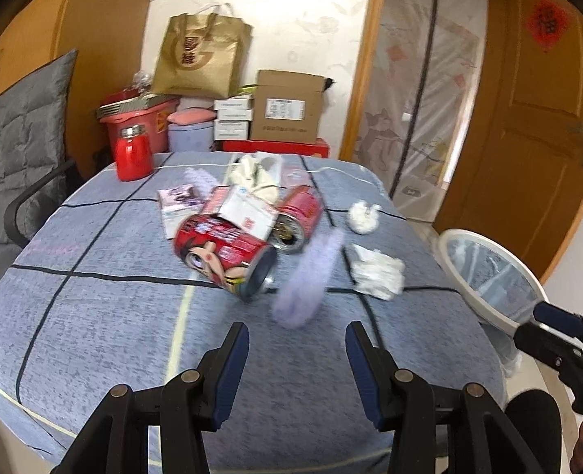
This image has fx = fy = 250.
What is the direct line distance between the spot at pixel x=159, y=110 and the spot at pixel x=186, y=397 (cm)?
96.8
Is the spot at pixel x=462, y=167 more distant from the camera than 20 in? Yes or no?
Yes.
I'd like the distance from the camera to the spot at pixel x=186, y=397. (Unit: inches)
2.4
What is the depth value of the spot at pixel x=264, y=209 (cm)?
23.3
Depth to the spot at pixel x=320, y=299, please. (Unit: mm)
197
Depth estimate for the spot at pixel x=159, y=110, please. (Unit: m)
0.742
